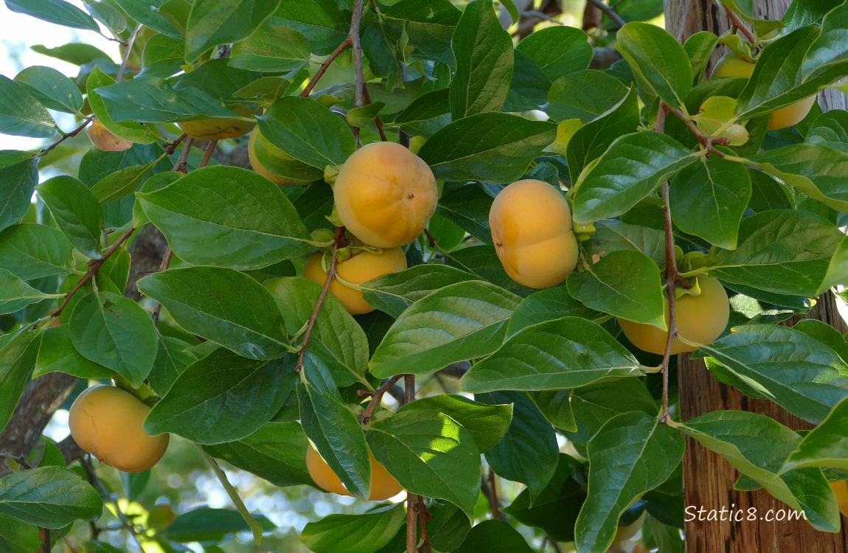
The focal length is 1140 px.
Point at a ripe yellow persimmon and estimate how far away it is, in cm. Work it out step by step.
Location: (687, 321)
Edge pixels: (633, 344), (728, 300)
Size in the image = √((728 - 633)² + (344 - 300)²) = 105 px
True size ≈ 6.8 cm
Distance from the camera = focal length × true size / size in the image = 1140 × 6.8 / 105 = 73.8 cm
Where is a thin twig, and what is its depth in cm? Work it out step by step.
Location: (320, 298)
Edge pixels: (296, 371), (343, 228)
Size in the image = √((343 - 296)² + (371 - 228)²) = 151 px
True size ≈ 10.4 cm
Distance from the camera = focal length × true size / size in the image = 1140 × 10.4 / 151 = 78.5 cm
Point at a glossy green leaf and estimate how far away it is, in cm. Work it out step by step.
Location: (227, 218)
Edge pixels: (139, 201), (309, 237)
Size in the image = √((309 - 139)² + (237 - 201)²) = 174 px
True size ≈ 11.7 cm
Distance from the camera = focal length × true size / size in the image = 1140 × 11.7 / 174 = 76.7 cm
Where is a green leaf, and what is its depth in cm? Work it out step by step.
Location: (551, 358)
Edge pixels: (461, 378), (624, 348)
Size in the image = √((624 - 461)² + (378 - 348)²) = 166 px
True size ≈ 9.7 cm
Distance from the camera = focal length × true size / size in the image = 1140 × 9.7 / 166 = 66.6 cm
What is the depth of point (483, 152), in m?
0.79
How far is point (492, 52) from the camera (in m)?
0.80
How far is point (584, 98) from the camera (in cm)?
79.2
